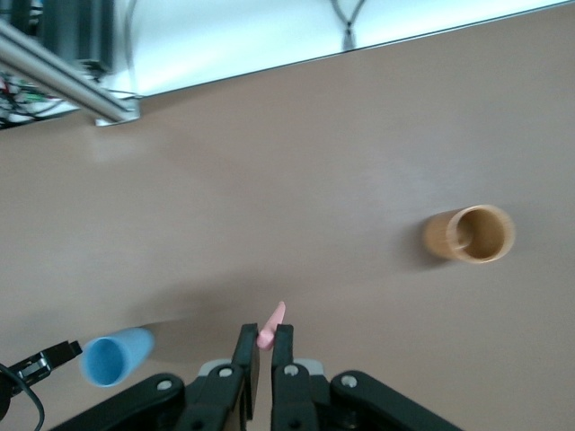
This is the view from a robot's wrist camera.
[INFO] farther from viewpoint pixel column 318, row 396 vs pixel column 34, row 273: pixel column 34, row 273
[INFO] depth order pixel column 294, row 74 vs pixel column 343, row 403 - farther: pixel column 294, row 74
[INFO] pixel column 34, row 273 to pixel column 429, row 219 straight line: 29.8 in
